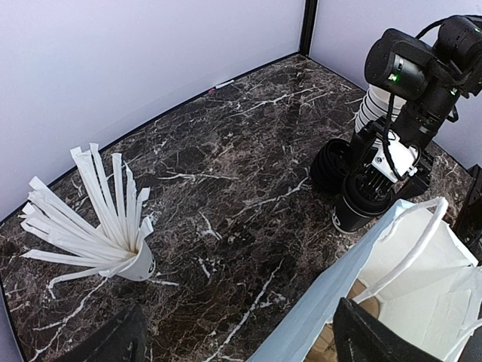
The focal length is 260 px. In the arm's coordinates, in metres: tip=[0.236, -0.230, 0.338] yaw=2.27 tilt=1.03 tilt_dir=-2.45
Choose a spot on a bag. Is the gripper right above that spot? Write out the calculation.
Bag: at (420, 277)
Spot straight below the gripper: (237, 336)
Gap right in the image ≈ 0.217 m
Gap up in the image ≈ 0.034 m
Image right, in the arm's axes = (cos(yaw), sin(yaw)) = (cos(2.27), sin(2.27)) = (-0.644, 0.765)
Image up, in the arm's axes = (-sin(yaw), cos(yaw)) = (-0.765, -0.644)
Move = gap right × image right + gap up × image up = 0.217 × (-0.644, 0.765) + 0.034 × (-0.765, -0.644) = (-0.166, 0.144) m
Goal = tip + move = (0.236, -0.230) + (-0.166, 0.144) = (0.070, -0.086) m
Distance to move = √((-0.166)² + 0.144²) = 0.220 m
Lined up (within 0.02 m)? 0.220 ≥ 0.02, so no
